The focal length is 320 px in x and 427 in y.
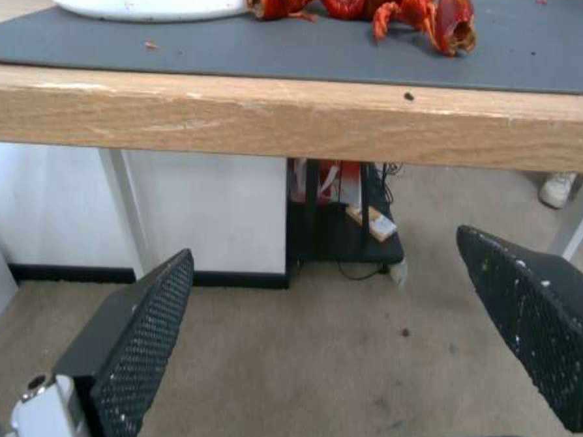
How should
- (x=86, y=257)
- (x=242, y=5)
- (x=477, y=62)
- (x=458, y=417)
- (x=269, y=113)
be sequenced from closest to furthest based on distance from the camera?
(x=269, y=113), (x=477, y=62), (x=242, y=5), (x=458, y=417), (x=86, y=257)

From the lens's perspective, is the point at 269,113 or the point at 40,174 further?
the point at 40,174

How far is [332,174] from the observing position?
116.7cm

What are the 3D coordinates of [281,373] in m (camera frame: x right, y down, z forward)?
(-0.030, 0.335, 0.906)

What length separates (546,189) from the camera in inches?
59.66

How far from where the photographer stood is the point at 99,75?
0.156m

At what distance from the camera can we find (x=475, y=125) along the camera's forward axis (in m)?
0.147

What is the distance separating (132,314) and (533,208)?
186.7cm

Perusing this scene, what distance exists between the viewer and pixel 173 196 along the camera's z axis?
0.966 m

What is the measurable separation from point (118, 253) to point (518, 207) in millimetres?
1723

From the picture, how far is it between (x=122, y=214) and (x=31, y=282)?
52.5cm

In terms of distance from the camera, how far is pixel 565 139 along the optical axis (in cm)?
14.9

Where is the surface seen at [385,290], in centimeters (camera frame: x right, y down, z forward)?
(33.2, 19.3, 111.9)

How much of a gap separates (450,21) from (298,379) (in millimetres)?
830

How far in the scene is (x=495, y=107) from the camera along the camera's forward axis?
0.151 m

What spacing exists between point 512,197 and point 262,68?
5.829ft

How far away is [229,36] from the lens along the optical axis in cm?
21.5

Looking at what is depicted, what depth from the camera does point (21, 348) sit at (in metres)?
0.955

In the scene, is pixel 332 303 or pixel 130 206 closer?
pixel 130 206

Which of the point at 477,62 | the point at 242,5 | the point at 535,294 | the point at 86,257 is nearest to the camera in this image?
the point at 535,294

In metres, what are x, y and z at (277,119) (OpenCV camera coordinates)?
(-0.007, -0.034, 0.148)

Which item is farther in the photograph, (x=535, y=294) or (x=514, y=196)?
(x=514, y=196)

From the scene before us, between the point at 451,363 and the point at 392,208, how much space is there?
615 millimetres
